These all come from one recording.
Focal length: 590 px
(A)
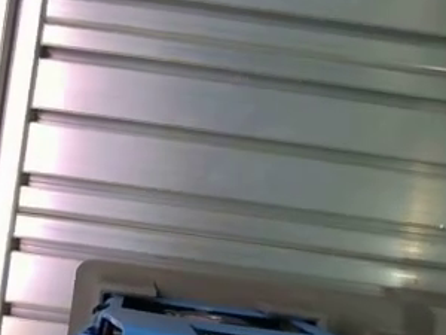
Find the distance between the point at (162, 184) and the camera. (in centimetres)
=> about 36.0 cm
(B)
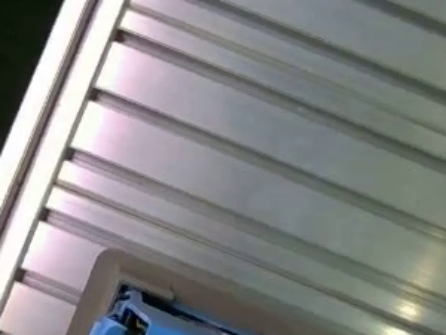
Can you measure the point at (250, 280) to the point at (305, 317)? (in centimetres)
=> about 4.0 cm
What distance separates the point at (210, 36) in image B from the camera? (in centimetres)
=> about 37.5 cm
